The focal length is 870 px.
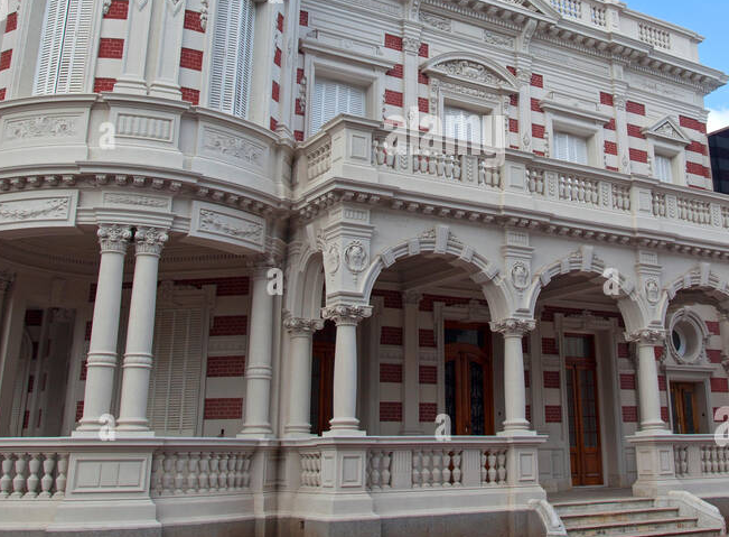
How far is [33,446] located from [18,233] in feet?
10.9

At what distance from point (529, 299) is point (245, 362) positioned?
5092mm

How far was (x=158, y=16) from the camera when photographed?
46.9 ft

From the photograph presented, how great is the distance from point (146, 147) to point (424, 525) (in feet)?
23.3

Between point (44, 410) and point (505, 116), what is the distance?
37.2 feet

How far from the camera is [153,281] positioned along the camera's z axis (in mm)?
13623

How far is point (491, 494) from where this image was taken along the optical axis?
13920 millimetres

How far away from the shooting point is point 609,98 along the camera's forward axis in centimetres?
2088

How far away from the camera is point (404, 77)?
1816 cm

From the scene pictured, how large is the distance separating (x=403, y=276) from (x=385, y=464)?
454cm

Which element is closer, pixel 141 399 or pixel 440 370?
pixel 141 399

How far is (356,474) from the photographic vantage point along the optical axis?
13081mm

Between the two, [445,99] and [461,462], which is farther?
[445,99]

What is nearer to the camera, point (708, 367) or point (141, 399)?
point (141, 399)

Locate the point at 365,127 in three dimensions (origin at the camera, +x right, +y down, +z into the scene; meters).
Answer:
(0.03, -2.30, 13.95)

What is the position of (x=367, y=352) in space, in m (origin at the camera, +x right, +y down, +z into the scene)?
(0.09, 1.59, 16.95)

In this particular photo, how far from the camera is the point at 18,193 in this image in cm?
1386

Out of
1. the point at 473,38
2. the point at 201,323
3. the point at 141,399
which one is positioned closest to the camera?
the point at 141,399

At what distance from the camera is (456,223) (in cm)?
1460

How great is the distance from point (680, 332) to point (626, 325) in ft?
19.9

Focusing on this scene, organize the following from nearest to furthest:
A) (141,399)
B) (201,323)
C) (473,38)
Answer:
(141,399) → (201,323) → (473,38)

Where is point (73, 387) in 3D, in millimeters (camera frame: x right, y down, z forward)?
(-5395, 2170, 17049)

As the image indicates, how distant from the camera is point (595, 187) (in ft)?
53.0
